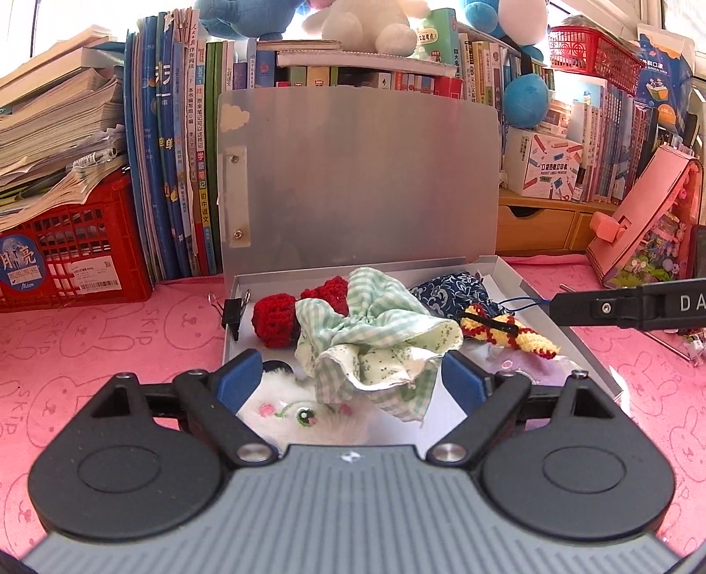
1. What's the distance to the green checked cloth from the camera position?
~14.7 cm.
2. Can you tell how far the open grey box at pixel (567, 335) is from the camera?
~26.3 cm.
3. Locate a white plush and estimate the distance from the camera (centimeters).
(300, 411), 17.5 cm
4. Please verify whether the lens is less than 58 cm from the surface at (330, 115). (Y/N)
Y.
